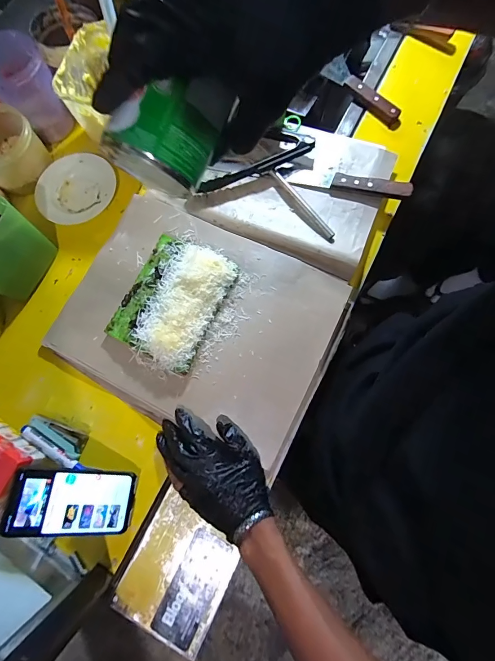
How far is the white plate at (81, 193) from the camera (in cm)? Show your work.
Endpoints: (34, 189), (116, 189)
True size ≈ 15.2 cm
Size in the image = 116 − 34 = 82 px
Focal length ≈ 360 px
Depth = focal length × true size / size in the image = 360 × 15.2 / 82 = 66.7 cm
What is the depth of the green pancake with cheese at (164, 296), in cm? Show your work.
Endpoints: (209, 247), (147, 363)
True size ≈ 20.0 cm
Size in the image = √((209 − 147)² + (363 − 247)²) = 132 px
Depth = focal length × true size / size in the image = 360 × 20.0 / 132 = 54.5 cm
